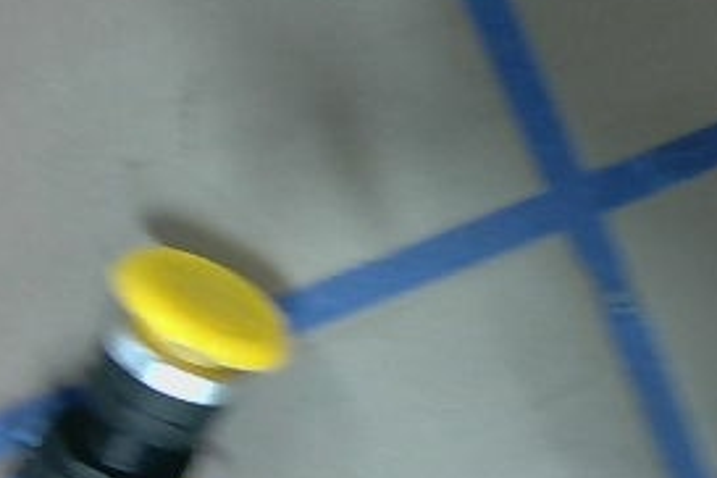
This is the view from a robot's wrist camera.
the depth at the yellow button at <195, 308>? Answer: 25.0 cm, roughly.
